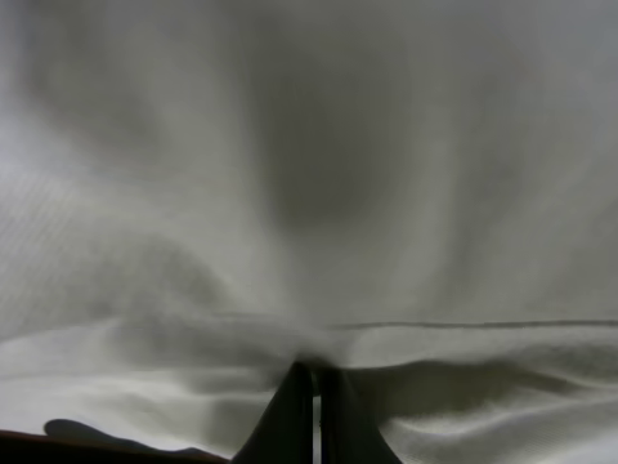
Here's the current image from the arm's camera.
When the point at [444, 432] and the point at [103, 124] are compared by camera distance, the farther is the point at [444, 432].
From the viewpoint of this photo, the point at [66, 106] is 62 mm away.
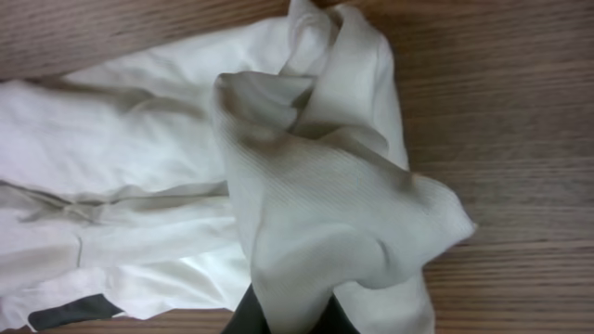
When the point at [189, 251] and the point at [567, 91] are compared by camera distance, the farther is the point at [189, 251].
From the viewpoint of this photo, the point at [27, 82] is 163 mm away.
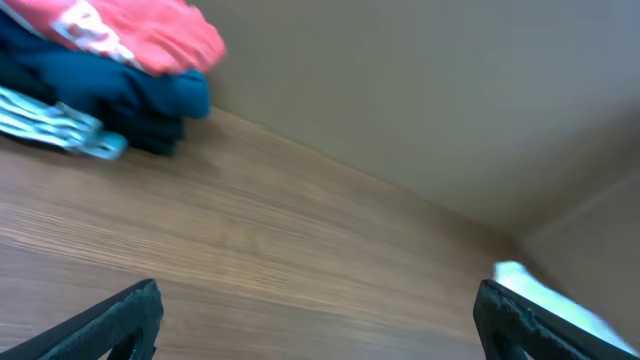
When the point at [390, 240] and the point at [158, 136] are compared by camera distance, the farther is the point at [390, 240].
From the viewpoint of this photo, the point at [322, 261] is 403 mm away.
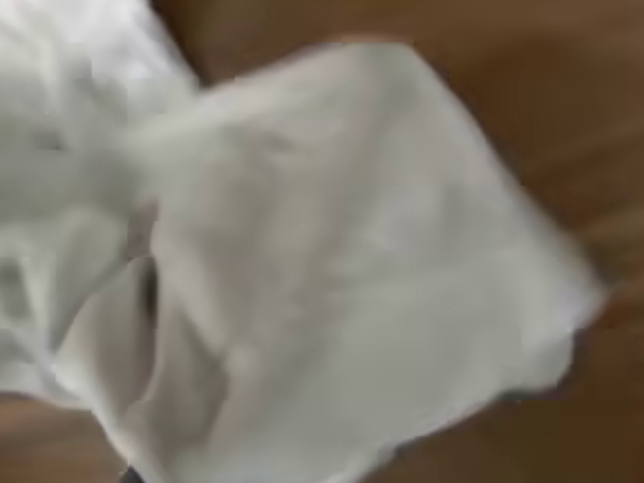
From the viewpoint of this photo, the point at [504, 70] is 278 mm away.
